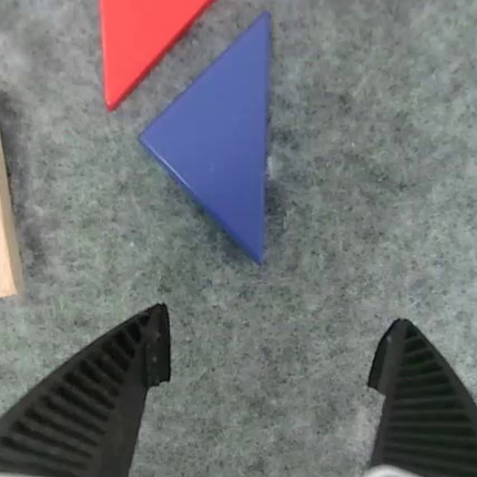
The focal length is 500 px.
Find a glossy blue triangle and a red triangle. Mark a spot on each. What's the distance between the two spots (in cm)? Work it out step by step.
Glossy blue triangle: at (210, 136), depth ≈ 13.4 cm
Red triangle: at (148, 12), depth ≈ 12.9 cm
Gap across the image ≈ 3.5 cm
Depth gap = 13.4 - 12.9 = 0.5 cm
Distance = sqrt(gap across the image^2 + depth gap^2) = sqrt(3.5^2 + 0.5^2) = 3.5 cm
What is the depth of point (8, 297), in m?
0.141
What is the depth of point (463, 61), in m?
0.148
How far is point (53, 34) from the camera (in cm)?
13.5
